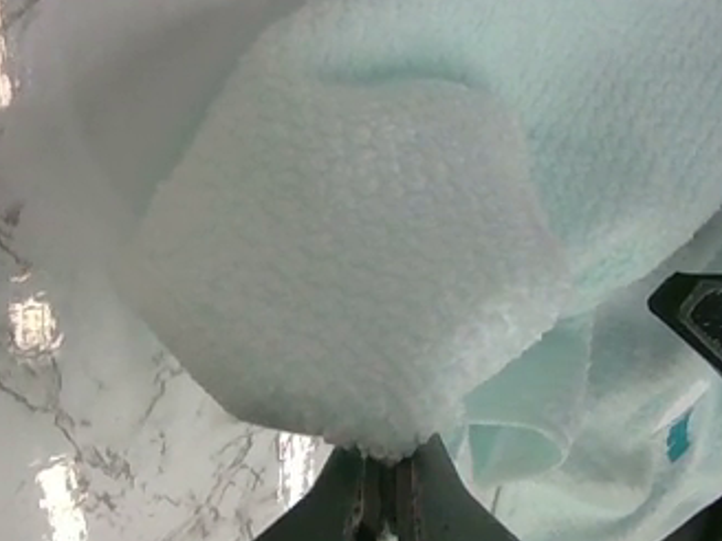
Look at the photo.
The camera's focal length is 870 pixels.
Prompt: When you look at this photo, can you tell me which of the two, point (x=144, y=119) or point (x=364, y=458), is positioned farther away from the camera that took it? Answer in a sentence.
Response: It would be point (x=144, y=119).

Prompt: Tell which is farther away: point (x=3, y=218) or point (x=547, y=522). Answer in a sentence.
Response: Point (x=547, y=522) is farther.

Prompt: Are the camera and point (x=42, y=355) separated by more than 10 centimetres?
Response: Yes

